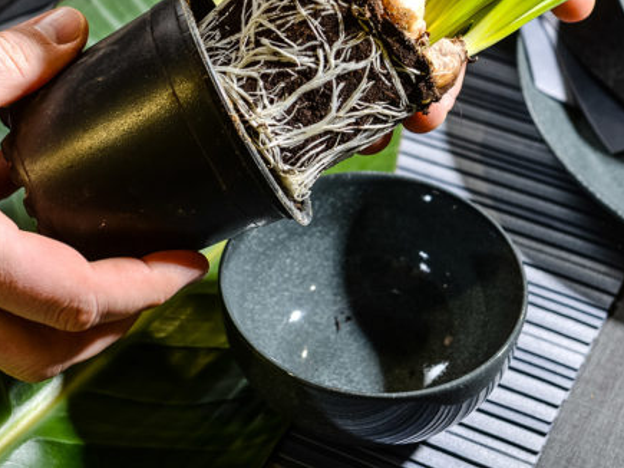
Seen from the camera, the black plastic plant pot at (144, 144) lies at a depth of 57.7 centimetres.
